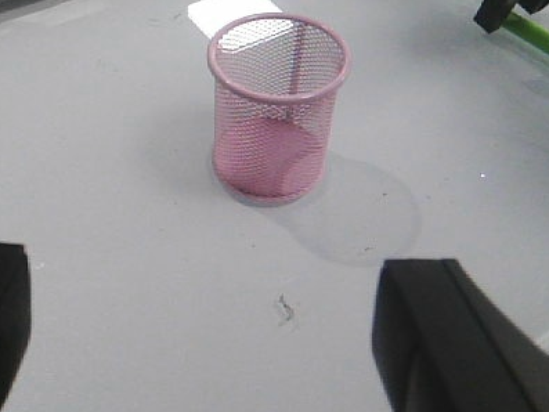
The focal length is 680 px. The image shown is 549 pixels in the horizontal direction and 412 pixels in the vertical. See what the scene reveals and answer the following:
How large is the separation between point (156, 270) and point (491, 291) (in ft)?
0.68

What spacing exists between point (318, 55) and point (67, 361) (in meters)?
0.25

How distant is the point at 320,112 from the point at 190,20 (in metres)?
0.24

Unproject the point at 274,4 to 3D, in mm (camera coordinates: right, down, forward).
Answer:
(1, -187, 621)

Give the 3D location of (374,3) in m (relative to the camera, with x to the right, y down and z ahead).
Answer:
(0.093, -0.189, 0.632)

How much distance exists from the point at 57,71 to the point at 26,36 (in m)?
0.06

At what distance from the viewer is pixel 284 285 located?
16.86 inches

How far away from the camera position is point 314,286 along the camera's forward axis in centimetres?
42.9

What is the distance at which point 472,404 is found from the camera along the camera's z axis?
82mm

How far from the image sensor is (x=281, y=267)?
0.44m

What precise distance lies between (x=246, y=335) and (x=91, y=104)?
230 mm

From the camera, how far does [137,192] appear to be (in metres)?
0.47

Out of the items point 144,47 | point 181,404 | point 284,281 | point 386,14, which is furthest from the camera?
point 386,14

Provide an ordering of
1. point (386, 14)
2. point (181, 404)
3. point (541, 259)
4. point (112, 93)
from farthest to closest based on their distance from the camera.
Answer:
point (386, 14), point (112, 93), point (541, 259), point (181, 404)

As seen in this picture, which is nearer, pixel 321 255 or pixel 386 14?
pixel 321 255

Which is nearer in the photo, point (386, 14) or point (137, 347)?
point (137, 347)

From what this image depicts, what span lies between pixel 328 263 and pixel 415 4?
311 millimetres

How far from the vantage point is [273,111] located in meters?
0.40

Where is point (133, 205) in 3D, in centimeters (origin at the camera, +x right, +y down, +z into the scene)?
(-9.6, 0.0, 45.8)

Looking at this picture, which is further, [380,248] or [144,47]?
[144,47]

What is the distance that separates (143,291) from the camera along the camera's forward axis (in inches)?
16.45

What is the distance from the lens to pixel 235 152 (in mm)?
442

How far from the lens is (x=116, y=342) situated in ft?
1.30
